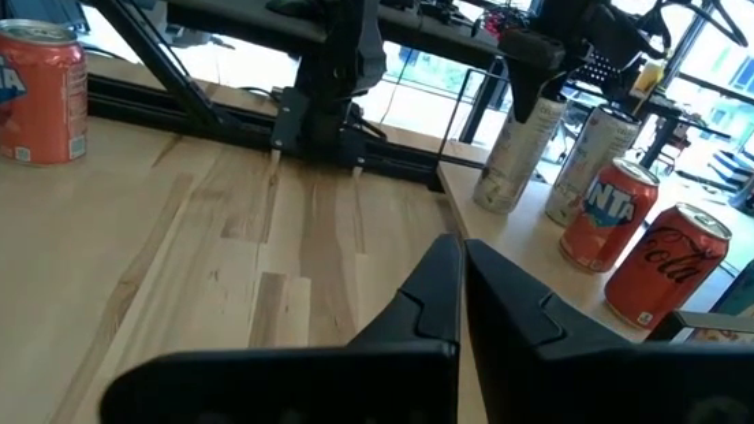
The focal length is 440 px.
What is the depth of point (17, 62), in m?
0.366
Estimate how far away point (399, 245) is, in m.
0.506
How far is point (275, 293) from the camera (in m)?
0.386
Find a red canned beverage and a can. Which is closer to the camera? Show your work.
Red canned beverage: at (622, 192), depth ≈ 45.3 cm
Can: at (36, 60), depth ≈ 37.1 cm
Compare the depths: 37.1 < 45.3
Closer: can
